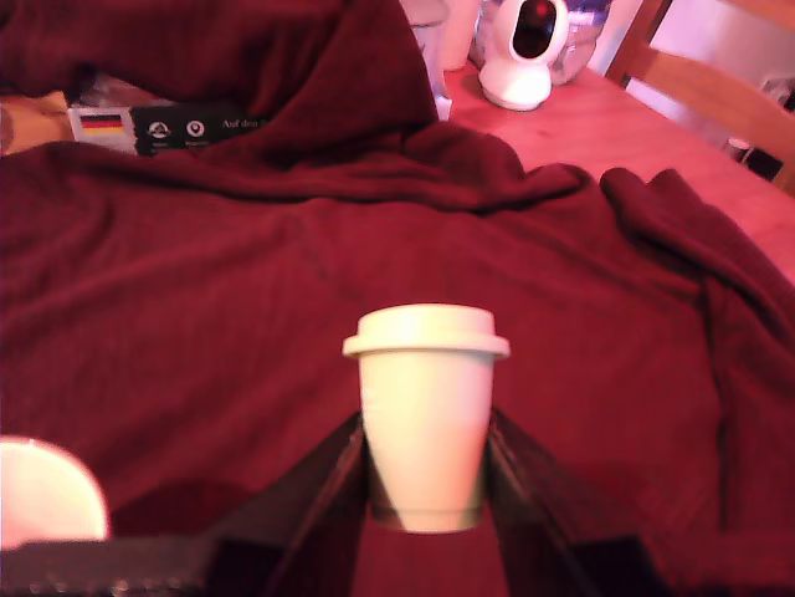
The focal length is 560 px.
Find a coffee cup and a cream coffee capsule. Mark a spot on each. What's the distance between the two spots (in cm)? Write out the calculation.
Coffee cup: at (44, 491), depth ≈ 19.7 cm
Cream coffee capsule: at (426, 418), depth ≈ 10.5 cm
Difference across the image ≈ 13.7 cm
Depth difference = 19.7 - 10.5 = 9.2 cm
Total distance = √(difference across the image² + depth difference²) = √(13.7² + 9.2²) = 16.5 cm
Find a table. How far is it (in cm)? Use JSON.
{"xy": [224, 311], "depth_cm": 34.2}
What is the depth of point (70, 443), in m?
0.268
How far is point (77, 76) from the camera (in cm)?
37.2
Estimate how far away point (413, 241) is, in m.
0.420
